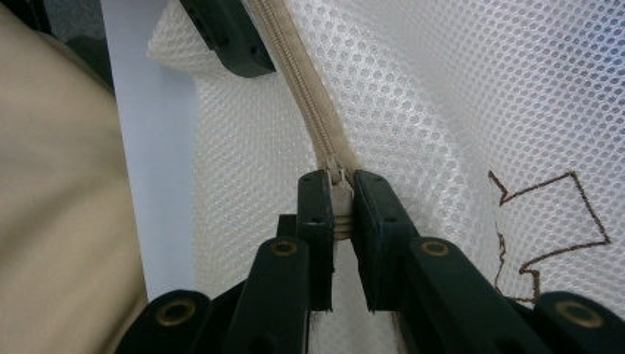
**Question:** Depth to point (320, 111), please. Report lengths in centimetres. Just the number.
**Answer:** 10.0

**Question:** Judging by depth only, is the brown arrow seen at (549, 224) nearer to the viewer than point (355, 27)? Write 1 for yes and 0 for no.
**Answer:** 0

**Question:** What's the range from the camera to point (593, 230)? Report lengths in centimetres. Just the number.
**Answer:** 14.9

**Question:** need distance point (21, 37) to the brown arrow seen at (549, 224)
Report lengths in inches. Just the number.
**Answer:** 12.6

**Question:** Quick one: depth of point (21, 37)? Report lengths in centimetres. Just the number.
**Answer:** 20.1

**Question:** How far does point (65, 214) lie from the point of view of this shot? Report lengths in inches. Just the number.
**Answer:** 7.3

